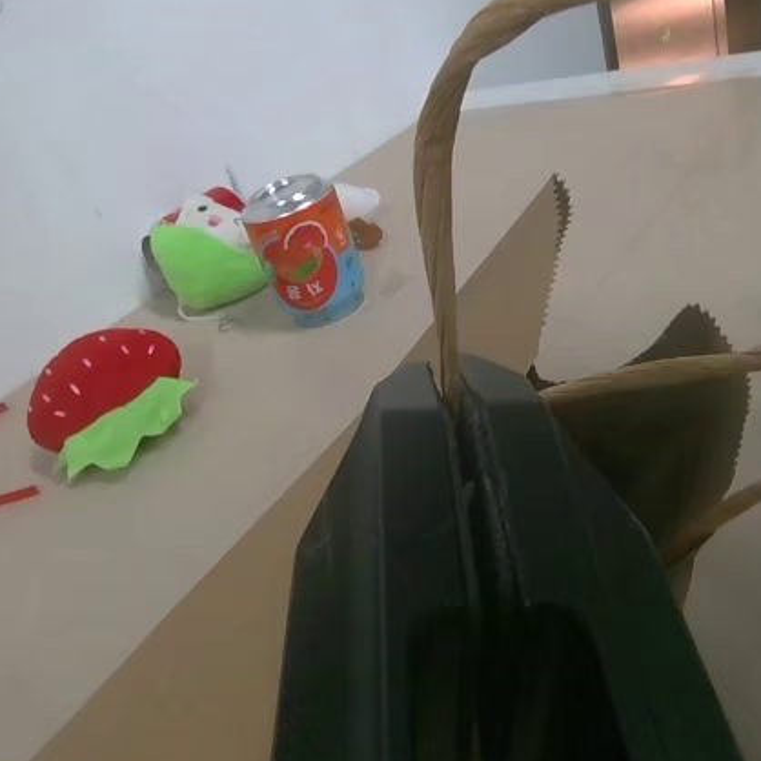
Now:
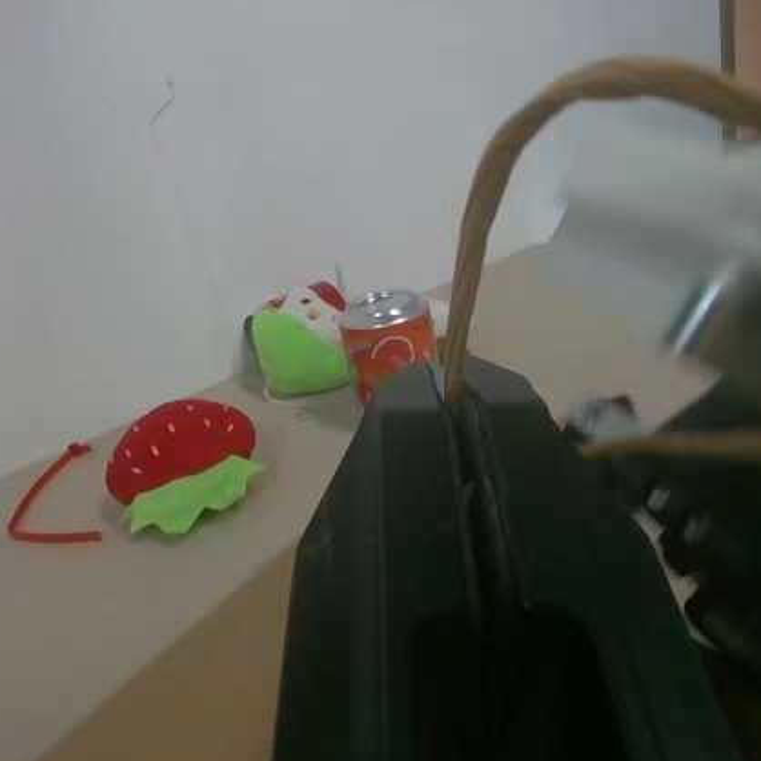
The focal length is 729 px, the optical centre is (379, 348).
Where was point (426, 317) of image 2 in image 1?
[333, 197]
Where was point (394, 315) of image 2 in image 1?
[298, 201]
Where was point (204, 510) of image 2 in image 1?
[143, 439]
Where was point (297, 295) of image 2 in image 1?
[192, 204]
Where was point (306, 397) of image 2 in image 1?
[224, 308]
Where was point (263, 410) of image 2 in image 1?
[181, 329]
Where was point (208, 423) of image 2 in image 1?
[126, 350]
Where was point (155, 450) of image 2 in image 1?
[75, 389]
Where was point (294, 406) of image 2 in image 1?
[212, 320]
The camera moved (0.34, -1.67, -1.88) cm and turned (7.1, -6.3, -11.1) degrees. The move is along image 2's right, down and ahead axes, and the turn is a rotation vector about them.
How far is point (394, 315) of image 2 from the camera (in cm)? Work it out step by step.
Match in image 1: (298, 201)
Lens distortion: small
With the camera's turn undone = (298, 201) rotated by (-7.1, 6.3, 11.1) degrees = (399, 288)
Shift in y = 288 - 315 = -27 px
Pixels from centre = 288 - 348 = -60 px
Depth = (focal length * move down - pixels from centre * move ahead) / shift = (729 * (-1.67) - (-60) * (-1.88)) / (-27) = (-1217.43 - 112.8) / (-27) = -1330.23 / (-27) = 49.3 cm
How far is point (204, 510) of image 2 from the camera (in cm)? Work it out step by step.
Match in image 1: (143, 439)
Lens distortion: small
With the camera's turn undone = (143, 439) rotated by (-7.1, 6.3, 11.1) degrees = (203, 488)
Shift in y = 488 - 510 = -22 px
Pixels from centre = 488 - 348 = 140 px
Depth = (focal length * move down - pixels from centre * move ahead) / shift = (729 * (-1.67) - 140 * (-1.88)) / (-22) = (-1217.43 - (-263.2)) / (-22) = -954.23 / (-22) = 43.4 cm
